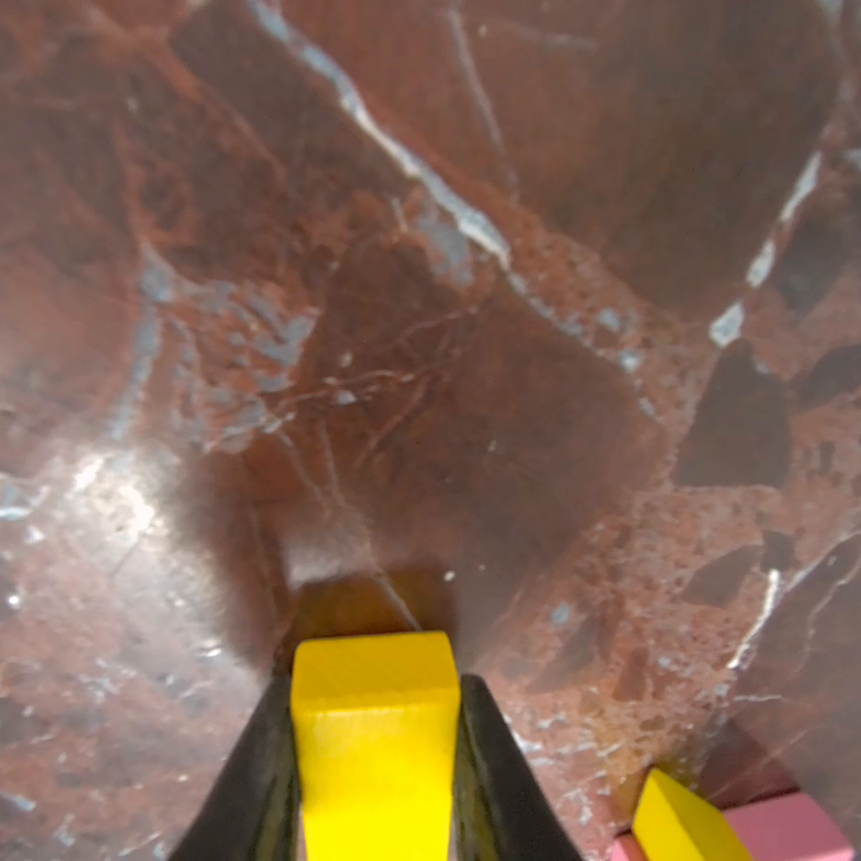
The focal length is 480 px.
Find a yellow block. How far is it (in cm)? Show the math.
Pixel: (374, 689)
Edge pixels: (297, 746), (454, 746)
Span in pixels = 454 - 297 = 157 px
Real span ≈ 2.7 cm
Depth = focal length * real span / span in pixels = 480 * 2.7 / 157 = 8.3 cm
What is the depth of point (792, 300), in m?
0.080
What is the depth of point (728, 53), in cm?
6.4
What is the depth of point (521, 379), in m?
0.078
